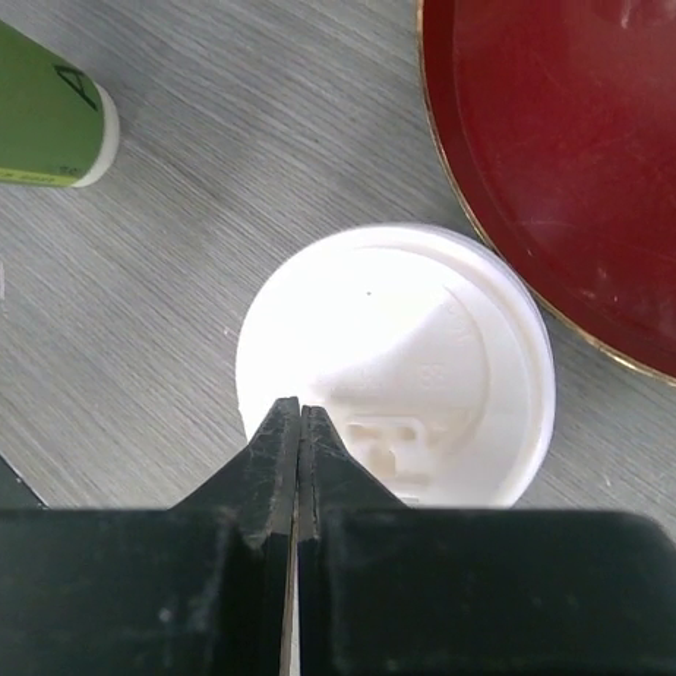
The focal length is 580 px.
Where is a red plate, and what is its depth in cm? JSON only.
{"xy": [605, 128], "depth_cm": 22.3}
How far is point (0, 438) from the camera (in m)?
0.380
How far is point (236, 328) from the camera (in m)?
0.301
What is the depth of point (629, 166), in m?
0.221
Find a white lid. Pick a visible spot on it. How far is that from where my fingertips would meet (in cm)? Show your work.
Where the fingertips would meet: pixel (298, 420), depth ≈ 14.9 cm
White lid: pixel (400, 328), depth ≈ 14.2 cm
Ahead = object depth − fingertip depth = 14.2 − 14.9 = -0.7 cm
Right of the fingertips ≈ 2.5 cm
Down from the fingertips ≈ -2.3 cm
Total distance = √(ahead² + right² + down²) = √((-0.7)² + 2.5² + (-2.3)²) = 3.5 cm
